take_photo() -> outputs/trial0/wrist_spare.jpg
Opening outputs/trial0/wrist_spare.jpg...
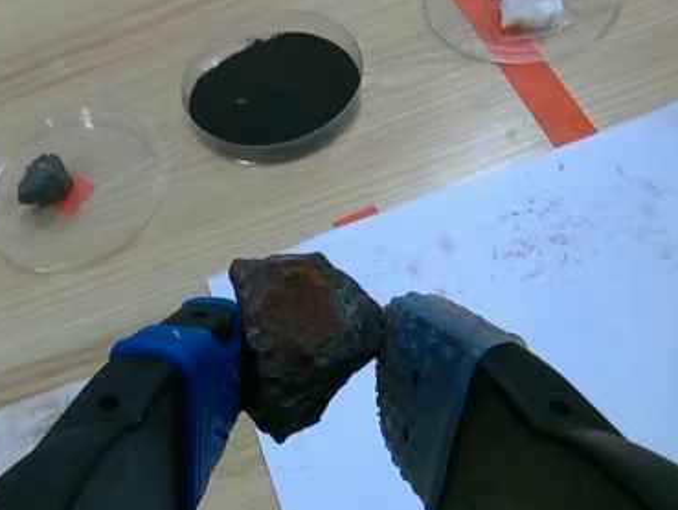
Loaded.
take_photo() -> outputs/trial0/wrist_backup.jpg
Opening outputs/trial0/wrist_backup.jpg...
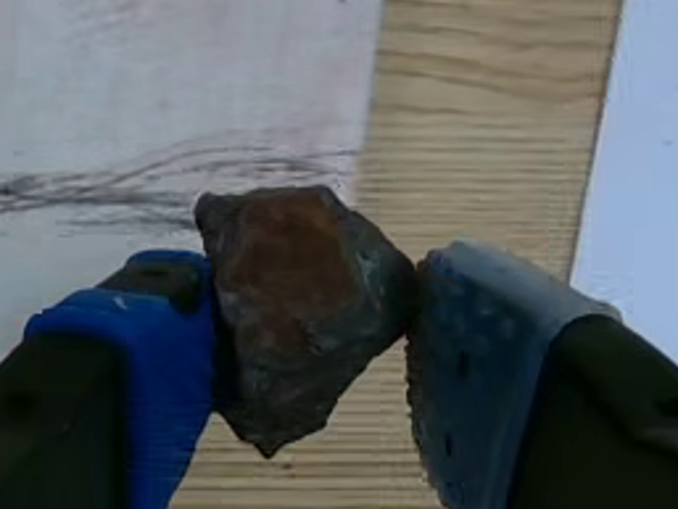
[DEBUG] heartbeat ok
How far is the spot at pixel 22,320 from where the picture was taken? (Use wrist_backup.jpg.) 16.7 centimeters.
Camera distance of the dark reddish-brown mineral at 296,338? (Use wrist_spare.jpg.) 12.5 centimeters.
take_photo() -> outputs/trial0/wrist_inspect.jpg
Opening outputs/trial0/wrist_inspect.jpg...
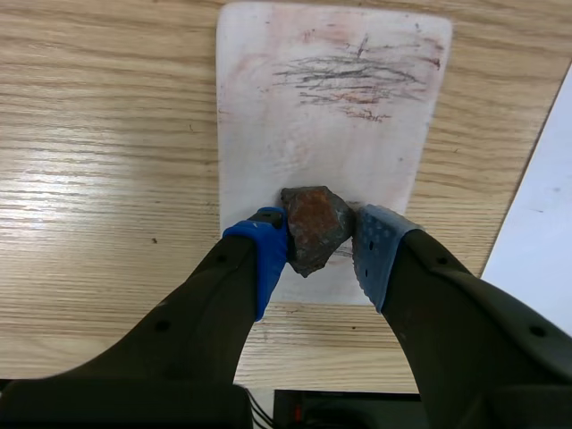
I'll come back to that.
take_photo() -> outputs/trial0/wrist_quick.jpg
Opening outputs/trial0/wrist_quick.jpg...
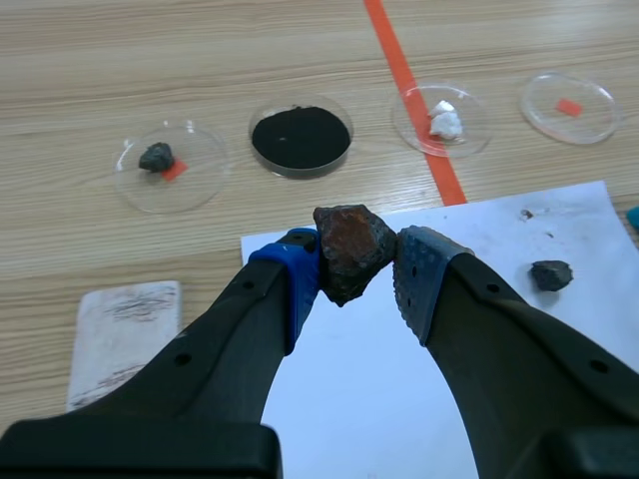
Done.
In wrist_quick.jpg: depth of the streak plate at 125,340 23.9 centimeters.
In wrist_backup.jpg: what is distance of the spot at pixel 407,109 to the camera 18.2 centimeters.
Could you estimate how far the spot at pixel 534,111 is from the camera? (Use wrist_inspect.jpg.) 11.4 centimeters.
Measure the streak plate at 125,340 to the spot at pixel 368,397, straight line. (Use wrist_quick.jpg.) 15.4 centimeters.
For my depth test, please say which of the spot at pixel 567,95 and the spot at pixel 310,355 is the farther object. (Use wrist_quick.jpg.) The spot at pixel 567,95.
